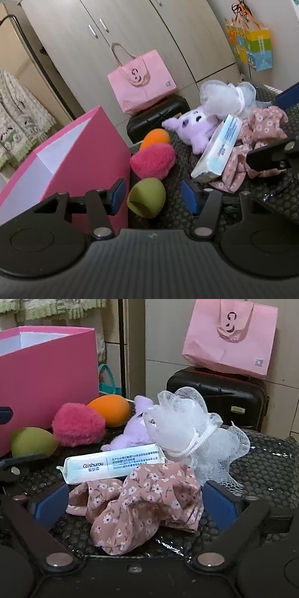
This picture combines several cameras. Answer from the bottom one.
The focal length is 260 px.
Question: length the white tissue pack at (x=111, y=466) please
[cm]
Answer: about 8.4 centimetres

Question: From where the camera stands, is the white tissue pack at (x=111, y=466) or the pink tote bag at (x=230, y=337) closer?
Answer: the white tissue pack

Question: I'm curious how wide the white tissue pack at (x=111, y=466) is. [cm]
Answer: about 2.1 centimetres

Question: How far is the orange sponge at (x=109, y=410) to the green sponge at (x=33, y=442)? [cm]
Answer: about 9.8 centimetres

